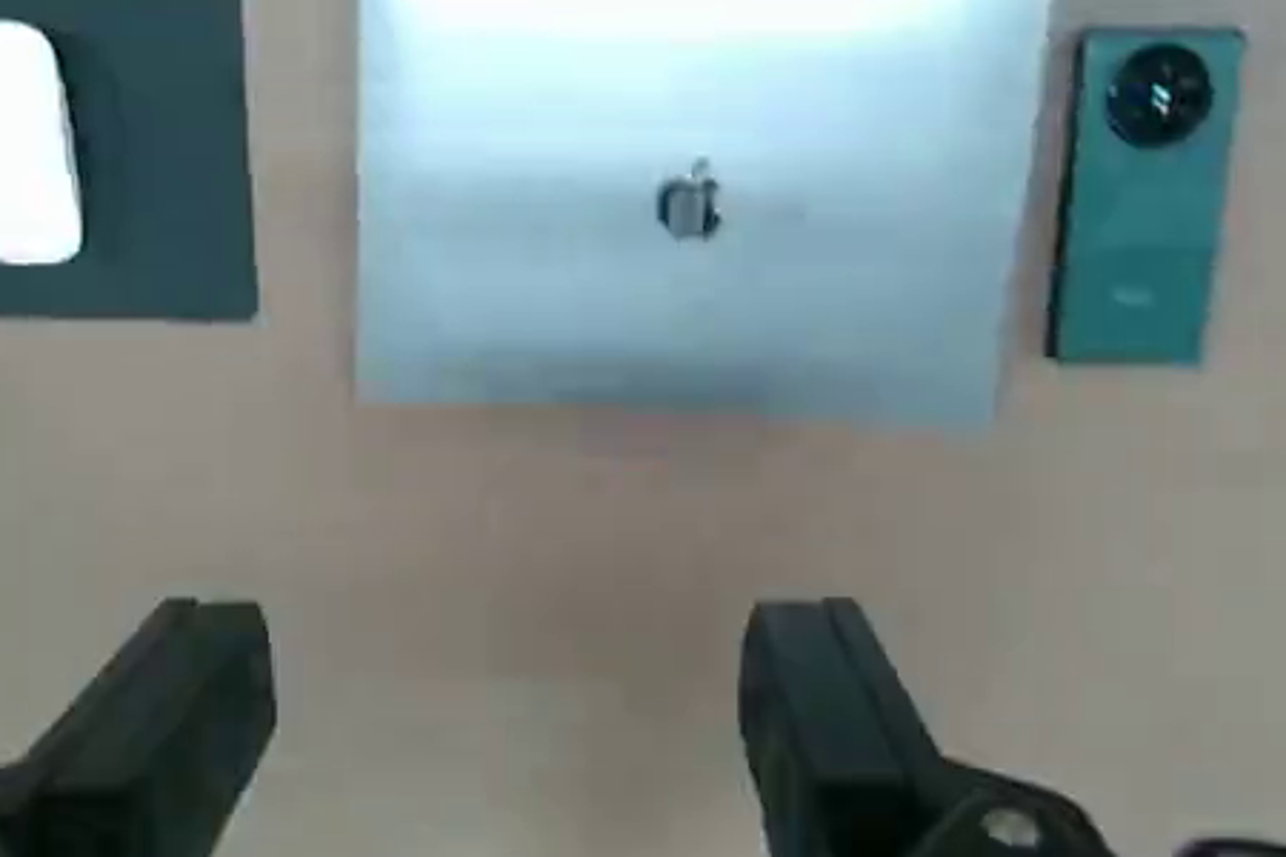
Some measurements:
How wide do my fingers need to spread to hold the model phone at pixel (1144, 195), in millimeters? about 75 mm
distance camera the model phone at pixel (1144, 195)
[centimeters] about 50.2 cm
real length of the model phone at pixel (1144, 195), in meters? about 0.155 m
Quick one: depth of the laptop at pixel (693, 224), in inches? about 20.1 in
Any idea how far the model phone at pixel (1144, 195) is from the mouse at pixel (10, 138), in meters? about 0.521 m
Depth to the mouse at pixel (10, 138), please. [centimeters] about 50.6 cm
